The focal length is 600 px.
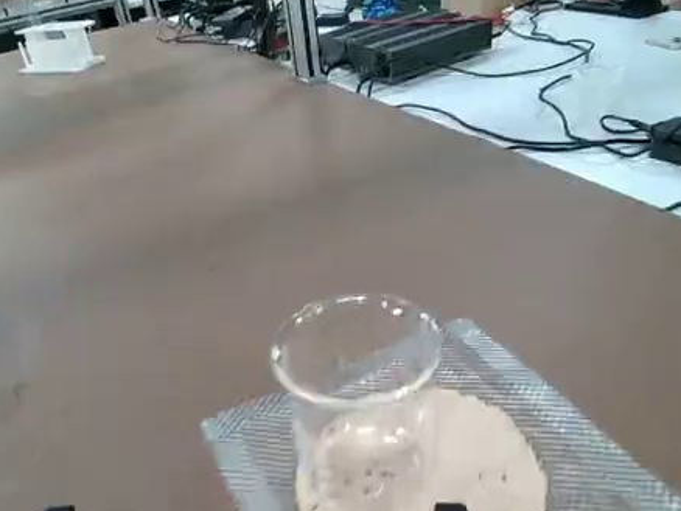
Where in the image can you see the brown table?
(104, 325)

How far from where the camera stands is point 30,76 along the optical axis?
58.75 inches

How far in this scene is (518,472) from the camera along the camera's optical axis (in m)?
0.197

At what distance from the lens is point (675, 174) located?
65.1cm

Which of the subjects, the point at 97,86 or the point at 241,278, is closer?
the point at 241,278

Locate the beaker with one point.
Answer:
(358, 387)

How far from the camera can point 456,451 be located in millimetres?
209

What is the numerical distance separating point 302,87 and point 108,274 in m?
0.605

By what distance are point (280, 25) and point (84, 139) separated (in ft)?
1.944

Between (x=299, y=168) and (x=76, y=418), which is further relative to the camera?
(x=299, y=168)

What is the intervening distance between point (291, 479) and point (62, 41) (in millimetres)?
1447

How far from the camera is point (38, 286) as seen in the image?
0.588m

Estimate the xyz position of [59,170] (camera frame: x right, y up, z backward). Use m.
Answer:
(-0.419, 0.128, -0.876)

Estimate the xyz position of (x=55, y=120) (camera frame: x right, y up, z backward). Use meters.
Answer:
(-0.540, 0.256, -1.115)

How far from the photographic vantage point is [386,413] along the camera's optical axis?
220 millimetres

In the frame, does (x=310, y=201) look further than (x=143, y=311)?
Yes

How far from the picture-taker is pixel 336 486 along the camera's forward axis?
0.216 m

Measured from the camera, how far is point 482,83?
99.1 centimetres

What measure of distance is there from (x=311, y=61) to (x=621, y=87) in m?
0.497
